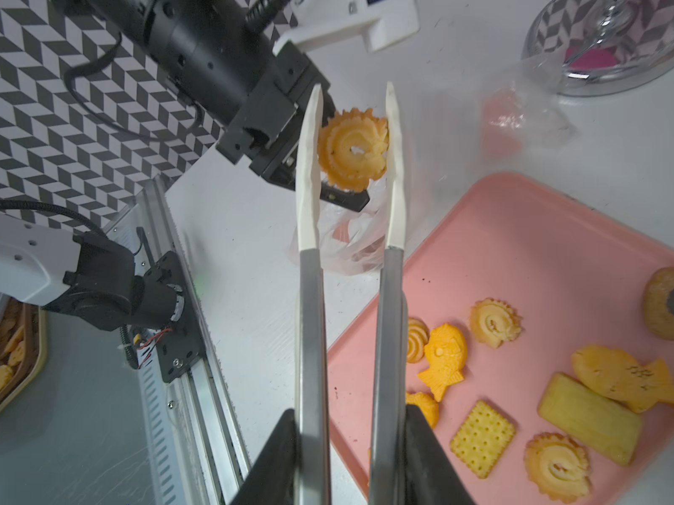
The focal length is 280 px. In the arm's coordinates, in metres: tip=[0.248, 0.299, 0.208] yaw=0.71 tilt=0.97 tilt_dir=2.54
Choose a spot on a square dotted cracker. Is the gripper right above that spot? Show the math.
Square dotted cracker: at (482, 437)
Going straight down, the gripper lands at: (341, 424)
Offset right in the picture ~ 0.058 m
Offset up in the picture ~ -0.014 m
Picture right, in the arm's axes = (cos(yaw), sin(yaw)) = (cos(0.71), sin(0.71)) = (0.758, 0.652)
Picture up, in the arm's axes = (-sin(yaw), cos(yaw)) = (-0.652, 0.758)
Move = offset right * picture right + offset up * picture up = 0.058 * (0.758, 0.652) + (-0.014) * (-0.652, 0.758) = (0.053, 0.027) m
Goal = tip + move = (0.248, 0.299) + (0.053, 0.027) = (0.301, 0.326) m
Length of the move = sqrt(0.053**2 + 0.027**2) = 0.059 m
Lined up (within 0.02 m)? 0.059 >= 0.02, so no
